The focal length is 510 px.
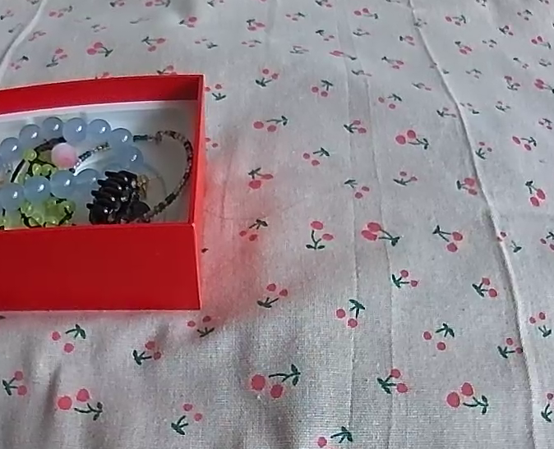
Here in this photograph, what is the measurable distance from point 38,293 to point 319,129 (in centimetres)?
17.3

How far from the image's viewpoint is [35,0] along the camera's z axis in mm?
371

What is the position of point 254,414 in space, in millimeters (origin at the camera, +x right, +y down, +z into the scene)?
(-8, 71, 182)

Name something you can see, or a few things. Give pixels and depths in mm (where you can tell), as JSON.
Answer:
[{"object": "pale blue bead bracelet", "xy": [47, 170]}, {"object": "dark charm", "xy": [117, 198], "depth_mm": 187}]

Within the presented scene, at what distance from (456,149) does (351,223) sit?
91mm

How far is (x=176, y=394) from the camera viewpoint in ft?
0.611

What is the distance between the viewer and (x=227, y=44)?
32.0 centimetres

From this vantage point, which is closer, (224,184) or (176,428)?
(176,428)

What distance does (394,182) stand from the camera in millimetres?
263

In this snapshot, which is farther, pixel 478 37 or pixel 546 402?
pixel 478 37

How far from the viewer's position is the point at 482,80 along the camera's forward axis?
1.090 feet

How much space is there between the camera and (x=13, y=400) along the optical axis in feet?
0.588

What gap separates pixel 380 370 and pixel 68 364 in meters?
0.128

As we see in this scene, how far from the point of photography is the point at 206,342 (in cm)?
19.8

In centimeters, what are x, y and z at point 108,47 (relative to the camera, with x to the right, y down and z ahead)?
(-10.7, -12.4, 31.3)

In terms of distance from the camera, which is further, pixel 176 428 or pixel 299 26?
pixel 299 26

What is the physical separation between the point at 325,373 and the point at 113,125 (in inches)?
5.87

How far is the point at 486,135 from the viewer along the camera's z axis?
289 mm
